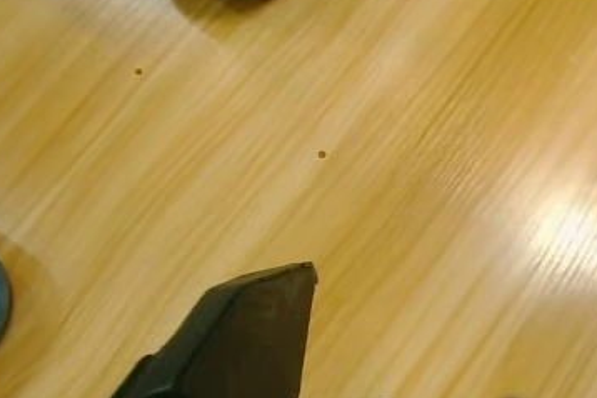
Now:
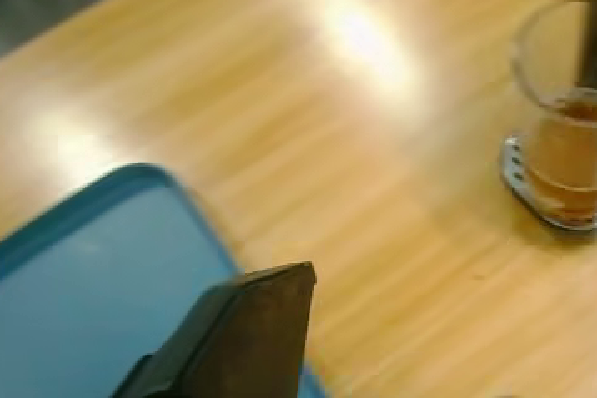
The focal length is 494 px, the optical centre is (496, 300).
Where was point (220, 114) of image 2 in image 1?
out of view
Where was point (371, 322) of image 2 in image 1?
[21, 154]
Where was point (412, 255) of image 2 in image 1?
[51, 64]
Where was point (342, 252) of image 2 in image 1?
out of view
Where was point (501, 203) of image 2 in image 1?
out of view
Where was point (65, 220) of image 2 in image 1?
out of view
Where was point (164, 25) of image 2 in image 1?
out of view
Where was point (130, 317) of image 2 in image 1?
out of view
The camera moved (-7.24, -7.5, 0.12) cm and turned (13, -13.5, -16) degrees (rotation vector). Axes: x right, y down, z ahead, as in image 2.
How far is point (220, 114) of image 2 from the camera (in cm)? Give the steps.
Same point in image 1: out of view, so can't triangulate
Estimated depth ≈ 34.3 cm
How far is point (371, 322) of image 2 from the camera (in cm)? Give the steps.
Same point in image 1: (21, 154)
Lens distortion: too large to triangulate
Estimated depth ≈ 29.0 cm
